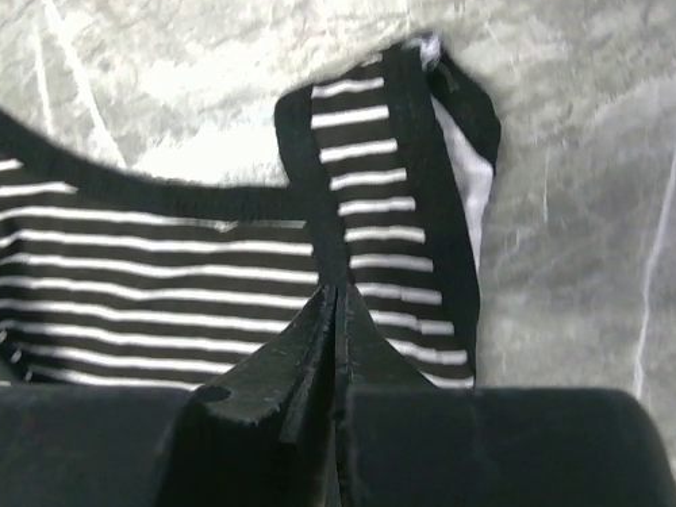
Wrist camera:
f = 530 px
### Find the distance between point (609,238) and the camera. Roughly is fine. Answer in a sentence.
The distance from the camera to point (609,238) comes out to 0.15m.

### Work out how far point (492,91) is from point (363,35). Roughly is fine. Answer in a sentence.
The direct distance between point (492,91) and point (363,35) works out to 0.04m.

### how far away is point (363,35) from the camera in this shot
Roughly is fine. Tell me briefly.
Measured from the camera, point (363,35) is 0.15m away.

